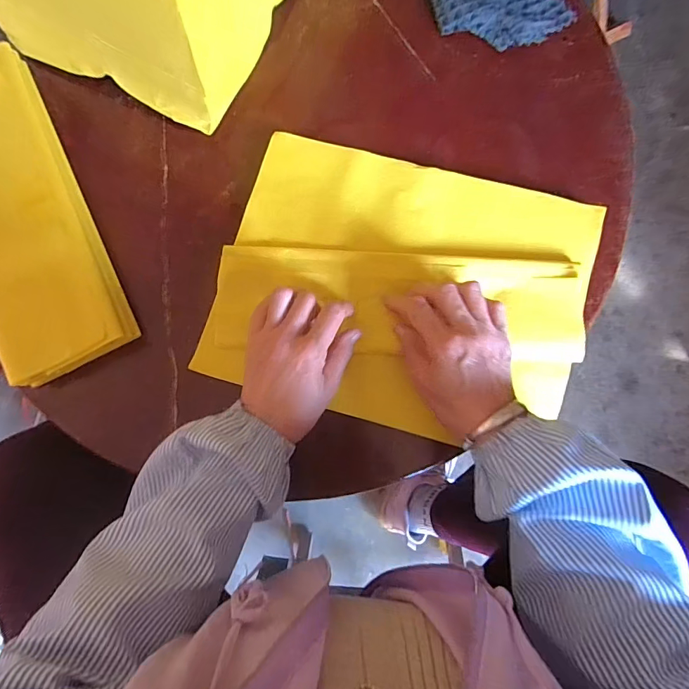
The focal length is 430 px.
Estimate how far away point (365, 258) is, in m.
0.416
